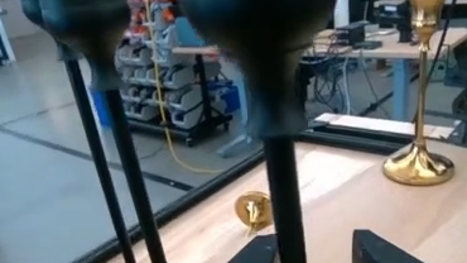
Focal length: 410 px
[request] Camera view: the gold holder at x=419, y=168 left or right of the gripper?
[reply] right
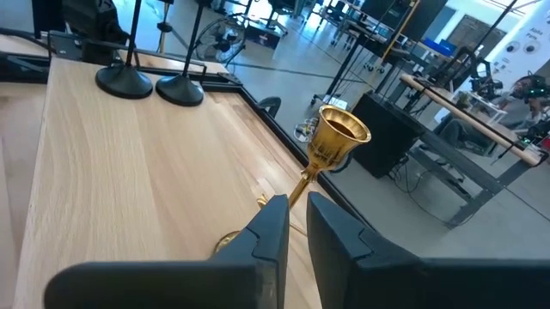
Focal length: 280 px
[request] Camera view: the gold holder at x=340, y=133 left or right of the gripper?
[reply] right
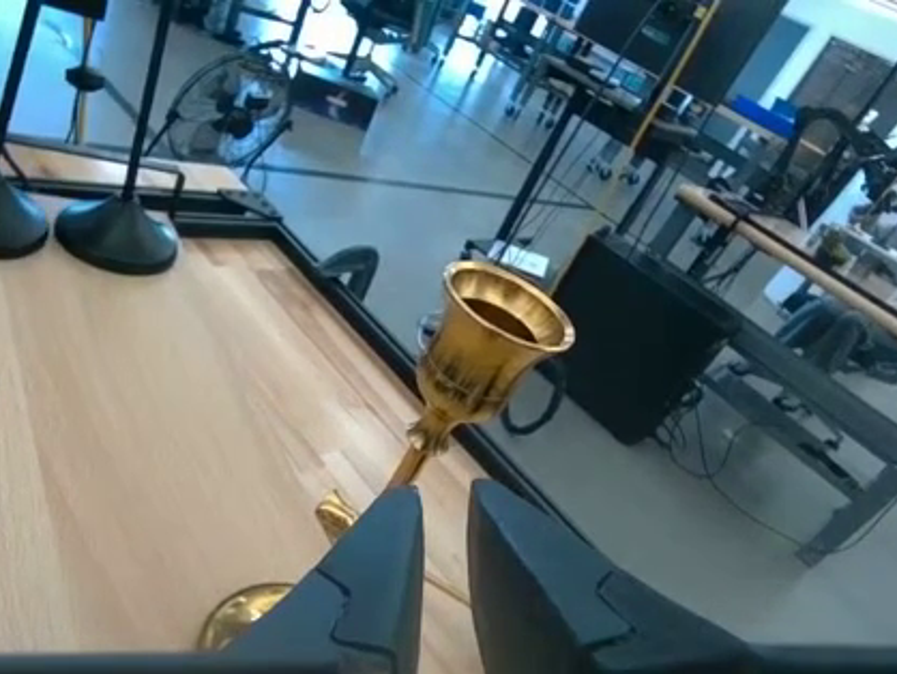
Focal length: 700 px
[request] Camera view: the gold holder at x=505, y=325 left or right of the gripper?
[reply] right
